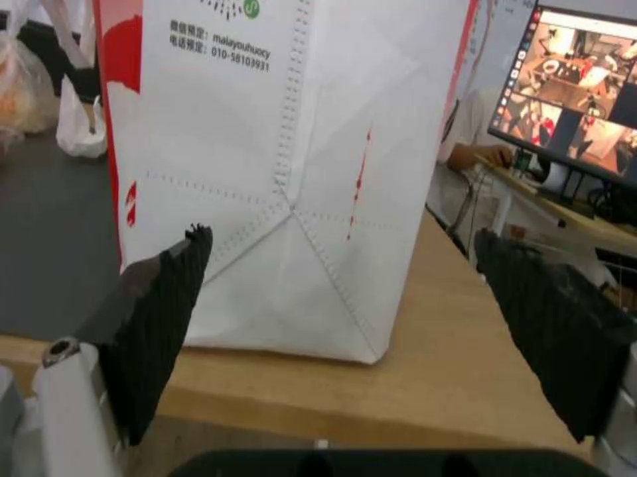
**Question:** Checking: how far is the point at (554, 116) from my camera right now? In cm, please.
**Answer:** Roughly 107.2 cm from the viewpoint.

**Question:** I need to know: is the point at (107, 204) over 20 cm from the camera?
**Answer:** Yes

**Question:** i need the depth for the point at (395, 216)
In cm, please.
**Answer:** I'd say 23.6 cm.

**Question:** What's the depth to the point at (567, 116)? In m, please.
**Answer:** 1.049 m from the camera.

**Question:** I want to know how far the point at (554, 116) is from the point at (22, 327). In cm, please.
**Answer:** Looks like 135.1 cm.

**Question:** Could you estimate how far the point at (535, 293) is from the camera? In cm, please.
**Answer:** It's 9.4 cm away.

